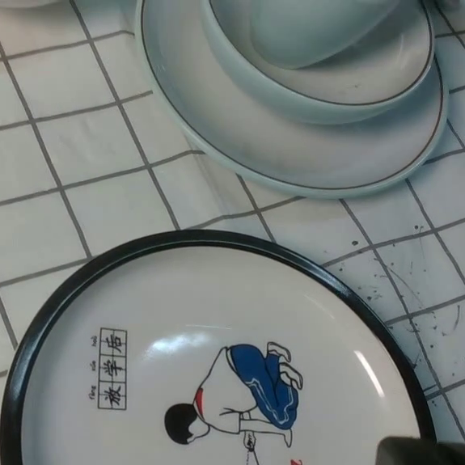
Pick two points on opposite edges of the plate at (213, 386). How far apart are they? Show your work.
True size ≈ 18.7 cm
Edges: (2, 406), (425, 406)
Size in pixels = 425 − 2 = 423 px
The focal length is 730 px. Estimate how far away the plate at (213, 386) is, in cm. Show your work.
Depth = focal length × true size / size in pixels = 730 × 18.7 / 423 = 32.3 cm
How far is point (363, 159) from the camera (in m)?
0.391
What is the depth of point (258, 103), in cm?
38.5
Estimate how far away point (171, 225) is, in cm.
36.0
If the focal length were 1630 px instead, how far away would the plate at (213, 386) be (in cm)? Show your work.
Depth = focal length × true size / size in pixels = 1630 × 18.7 / 423 = 72.1 cm
